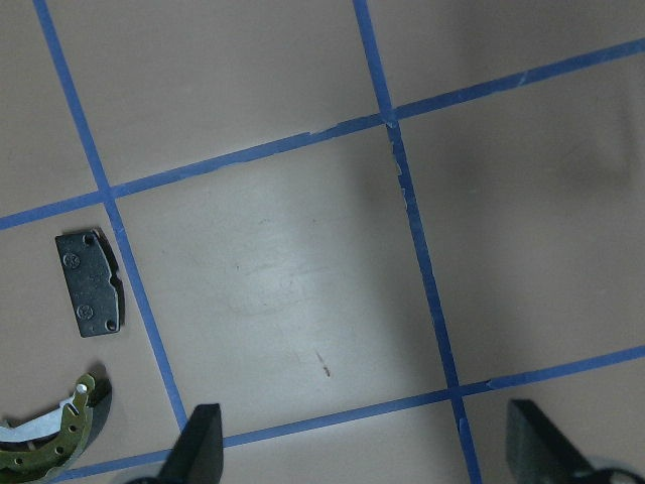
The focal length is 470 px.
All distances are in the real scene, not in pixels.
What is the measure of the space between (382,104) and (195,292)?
220 millimetres

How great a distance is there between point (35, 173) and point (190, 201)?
0.435ft

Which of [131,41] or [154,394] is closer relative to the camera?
[131,41]

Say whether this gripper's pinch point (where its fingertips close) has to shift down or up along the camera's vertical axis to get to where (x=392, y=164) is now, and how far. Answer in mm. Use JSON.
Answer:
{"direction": "up", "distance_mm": 120}

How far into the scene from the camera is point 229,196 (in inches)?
15.10

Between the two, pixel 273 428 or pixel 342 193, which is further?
pixel 273 428

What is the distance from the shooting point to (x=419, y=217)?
1.241 feet

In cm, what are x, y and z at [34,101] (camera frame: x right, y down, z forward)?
(-23.6, -11.6, 37.8)

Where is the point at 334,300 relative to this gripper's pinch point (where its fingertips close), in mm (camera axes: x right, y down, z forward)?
(-5, -9, 234)

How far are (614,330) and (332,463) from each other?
10.53 inches

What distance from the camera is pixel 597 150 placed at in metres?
0.36

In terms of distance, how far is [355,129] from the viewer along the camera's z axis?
14.51 inches

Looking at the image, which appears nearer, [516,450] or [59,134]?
[516,450]

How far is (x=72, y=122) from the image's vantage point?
0.38m

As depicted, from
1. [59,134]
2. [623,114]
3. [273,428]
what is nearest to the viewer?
[623,114]

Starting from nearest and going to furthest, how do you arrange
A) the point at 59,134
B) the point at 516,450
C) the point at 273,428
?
the point at 516,450, the point at 59,134, the point at 273,428

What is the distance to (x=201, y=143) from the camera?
0.38 metres

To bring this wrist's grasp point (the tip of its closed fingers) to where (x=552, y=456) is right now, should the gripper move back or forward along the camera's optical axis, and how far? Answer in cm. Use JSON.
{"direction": "back", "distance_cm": 4.5}

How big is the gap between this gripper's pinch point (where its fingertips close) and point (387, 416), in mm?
271

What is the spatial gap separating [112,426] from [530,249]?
399 millimetres

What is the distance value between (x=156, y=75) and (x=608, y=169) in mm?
362

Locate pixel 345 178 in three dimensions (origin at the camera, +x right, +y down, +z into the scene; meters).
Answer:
(0.016, -0.052, 0.376)

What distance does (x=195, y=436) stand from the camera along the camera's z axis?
123 millimetres

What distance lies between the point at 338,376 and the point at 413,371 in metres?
0.07

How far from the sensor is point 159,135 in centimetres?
37.8

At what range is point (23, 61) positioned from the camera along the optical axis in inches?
14.68

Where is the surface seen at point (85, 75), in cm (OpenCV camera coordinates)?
(-19.2, -13.5, 37.2)
